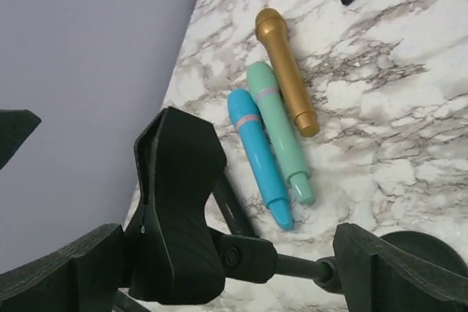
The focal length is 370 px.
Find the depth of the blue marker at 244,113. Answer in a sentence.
The camera sees the blue marker at 244,113 at a depth of 20.5 inches.

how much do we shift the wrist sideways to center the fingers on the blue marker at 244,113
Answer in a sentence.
The left/right displacement of the blue marker at 244,113 relative to the tool tip is 0.3 inches right.

